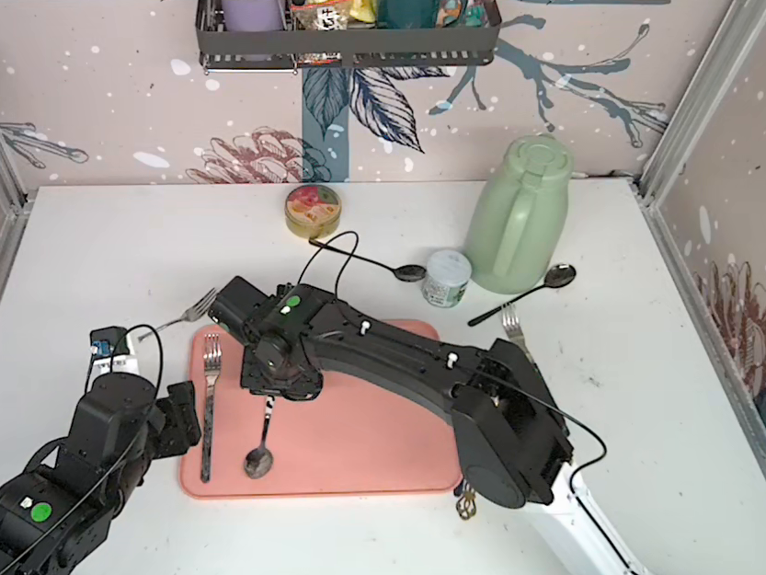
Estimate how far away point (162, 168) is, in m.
1.244
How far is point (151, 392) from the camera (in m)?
0.593
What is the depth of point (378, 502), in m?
0.869
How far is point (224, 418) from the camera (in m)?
0.939
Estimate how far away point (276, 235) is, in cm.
118.5
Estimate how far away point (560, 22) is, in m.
1.063
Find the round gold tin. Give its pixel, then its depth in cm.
(312, 212), 115.8 cm
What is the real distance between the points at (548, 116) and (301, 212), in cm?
48.2
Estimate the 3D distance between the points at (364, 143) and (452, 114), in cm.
16.5
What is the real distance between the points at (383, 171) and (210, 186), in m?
0.327
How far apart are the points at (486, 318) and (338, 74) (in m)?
0.472
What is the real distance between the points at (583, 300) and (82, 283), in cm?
82.0
